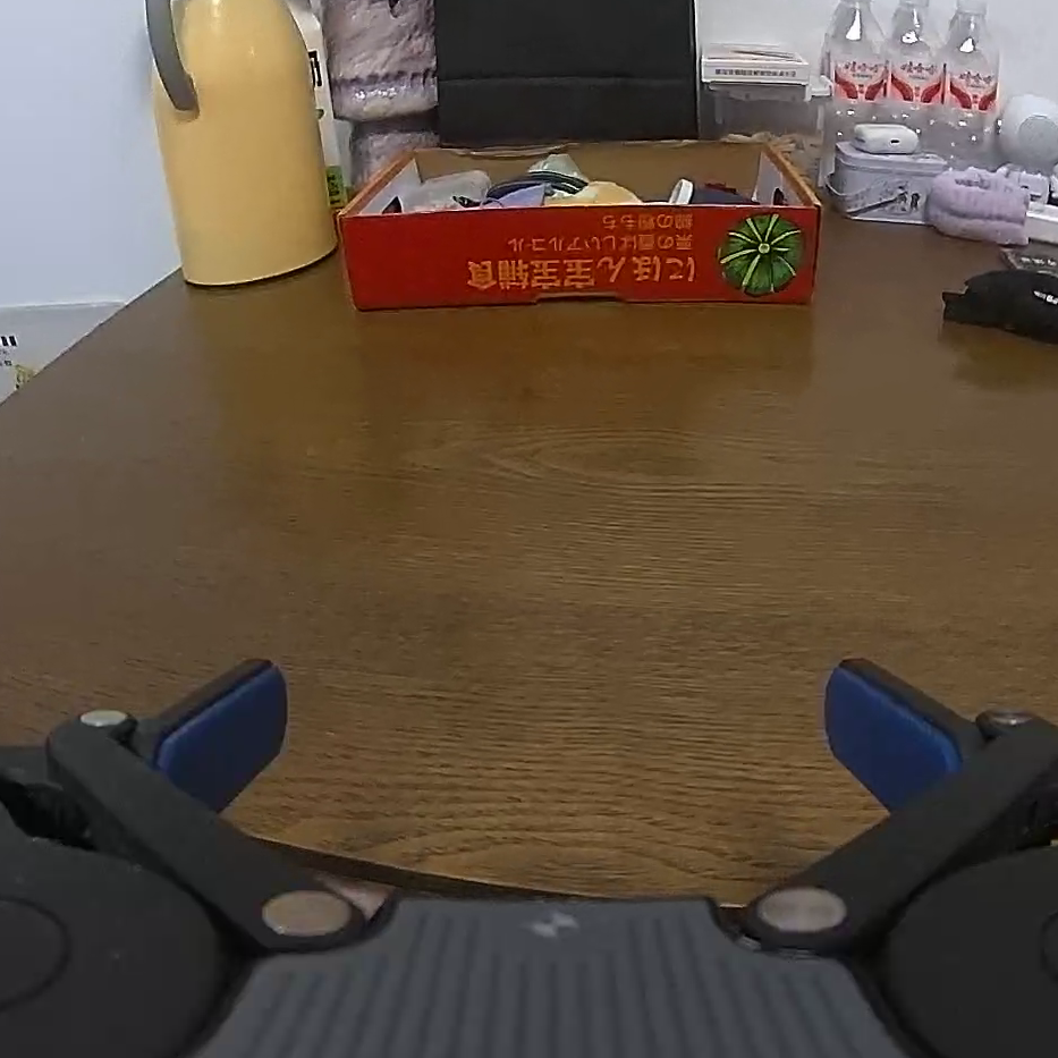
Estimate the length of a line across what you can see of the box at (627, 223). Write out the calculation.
Actual size: about 32.2 cm
Edge pixels: (339, 228), (818, 221)
Apparent size = sqrt((818 - 339)^2 + (228 - 221)^2) = 479 px
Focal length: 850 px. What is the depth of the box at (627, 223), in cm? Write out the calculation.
Distance = focal length * actual size / apparent size = 850 * 32.2 / 479 = 57.1 cm
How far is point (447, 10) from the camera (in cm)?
73.3
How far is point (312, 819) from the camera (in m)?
0.242
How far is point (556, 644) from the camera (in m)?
0.304
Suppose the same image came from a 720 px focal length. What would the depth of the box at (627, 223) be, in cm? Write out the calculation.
Distance = focal length * actual size / apparent size = 720 * 32.2 / 479 = 48.4 cm
